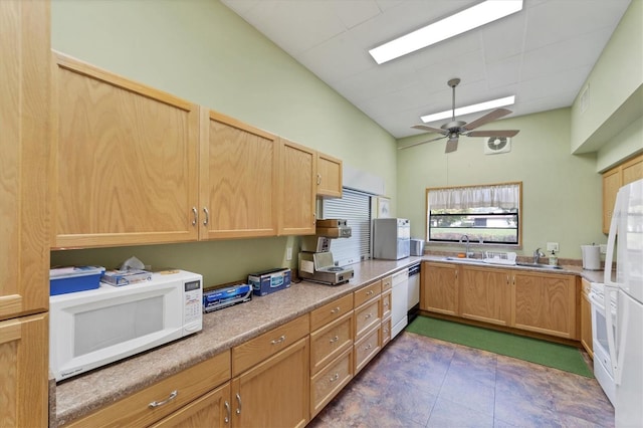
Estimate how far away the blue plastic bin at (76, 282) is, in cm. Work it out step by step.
Edges: (49, 279), (104, 273)
True size ≈ 22.4 cm
Apparent size = √((104 - 49)² + (279 - 273)²) = 55 px
Focal length ≈ 270 px
Depth = focal length × true size / apparent size = 270 × 22.4 / 55 = 110.0 cm
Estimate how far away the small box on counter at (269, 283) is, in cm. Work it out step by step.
Edges: (248, 283), (291, 273)
True size ≈ 36.8 cm
Apparent size = √((291 - 248)² + (283 - 273)²) = 44 px
Depth = focal length × true size / apparent size = 270 × 36.8 / 44 = 225.8 cm
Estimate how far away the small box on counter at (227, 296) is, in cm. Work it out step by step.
Edges: (202, 302), (253, 290)
True size ≈ 35.7 cm
Apparent size = √((253 - 202)² + (302 - 290)²) = 52 px
Depth = focal length × true size / apparent size = 270 × 35.7 / 52 = 185.4 cm
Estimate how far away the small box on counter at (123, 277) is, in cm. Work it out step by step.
Edges: (101, 278), (151, 277)
True size ≈ 23.7 cm
Apparent size = √((151 - 101)² + (278 - 277)²) = 50 px
Depth = focal length × true size / apparent size = 270 × 23.7 / 50 = 128.0 cm
